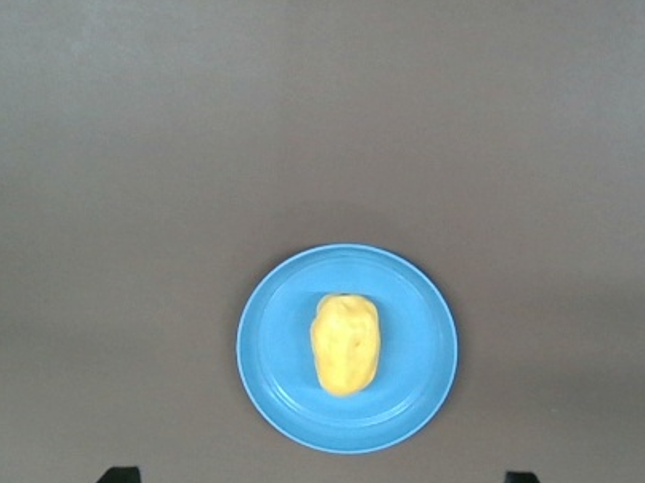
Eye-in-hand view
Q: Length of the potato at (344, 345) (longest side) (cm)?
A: 8.8cm
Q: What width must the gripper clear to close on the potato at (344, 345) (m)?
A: 0.058m
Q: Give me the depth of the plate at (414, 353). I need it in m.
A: 0.566m
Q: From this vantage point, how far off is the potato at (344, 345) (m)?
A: 0.517m
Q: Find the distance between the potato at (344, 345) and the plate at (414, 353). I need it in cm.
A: 8.0cm
